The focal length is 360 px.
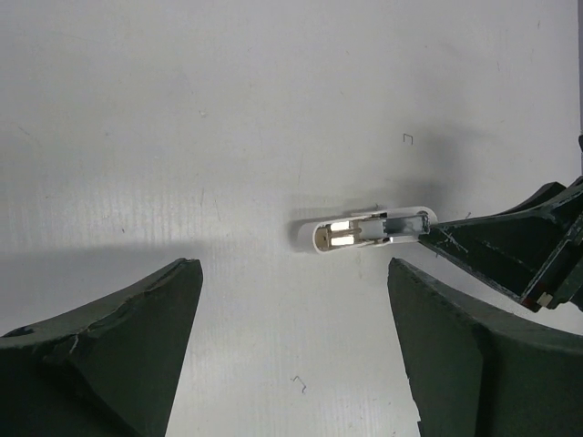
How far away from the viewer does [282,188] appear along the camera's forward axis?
25.0cm

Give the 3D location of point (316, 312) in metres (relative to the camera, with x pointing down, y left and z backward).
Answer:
(0.068, -0.018, -0.267)

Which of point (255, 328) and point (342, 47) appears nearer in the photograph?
point (255, 328)

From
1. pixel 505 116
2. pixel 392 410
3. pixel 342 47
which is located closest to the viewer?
pixel 342 47

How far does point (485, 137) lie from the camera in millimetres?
413

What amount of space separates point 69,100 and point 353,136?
7.78 inches

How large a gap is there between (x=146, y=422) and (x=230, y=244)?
0.445 ft

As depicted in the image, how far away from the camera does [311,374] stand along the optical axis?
0.264m

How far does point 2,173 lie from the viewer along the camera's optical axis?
0.530 feet

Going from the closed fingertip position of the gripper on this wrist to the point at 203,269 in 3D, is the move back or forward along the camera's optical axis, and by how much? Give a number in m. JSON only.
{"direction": "forward", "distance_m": 0.067}

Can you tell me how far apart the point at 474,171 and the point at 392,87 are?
0.506ft

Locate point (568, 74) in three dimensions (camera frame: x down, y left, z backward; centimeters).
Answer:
(-23.8, -44.5, -56.8)

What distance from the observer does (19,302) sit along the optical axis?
0.541 ft

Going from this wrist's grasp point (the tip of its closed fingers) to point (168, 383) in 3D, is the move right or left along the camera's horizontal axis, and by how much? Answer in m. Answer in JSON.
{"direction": "left", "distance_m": 0.040}

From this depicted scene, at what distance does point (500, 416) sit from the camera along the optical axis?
2.65 inches

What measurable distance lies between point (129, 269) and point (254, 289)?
0.079 meters

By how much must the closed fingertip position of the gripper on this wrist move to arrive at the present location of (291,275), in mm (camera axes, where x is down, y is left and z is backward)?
(20, 0, -105)

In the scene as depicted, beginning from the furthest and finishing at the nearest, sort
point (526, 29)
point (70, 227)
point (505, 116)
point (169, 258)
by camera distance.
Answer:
point (526, 29) > point (505, 116) > point (169, 258) > point (70, 227)

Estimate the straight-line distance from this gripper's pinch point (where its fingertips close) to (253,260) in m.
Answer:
0.091

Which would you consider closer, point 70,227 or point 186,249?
point 70,227

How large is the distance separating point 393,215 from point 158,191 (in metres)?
0.172

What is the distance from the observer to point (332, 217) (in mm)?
277

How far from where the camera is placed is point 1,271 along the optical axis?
16.1cm

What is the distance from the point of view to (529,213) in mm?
248

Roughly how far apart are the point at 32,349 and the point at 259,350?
0.638 feet

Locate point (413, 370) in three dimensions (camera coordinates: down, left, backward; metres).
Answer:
(0.048, -0.040, -0.116)

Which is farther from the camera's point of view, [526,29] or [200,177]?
[526,29]
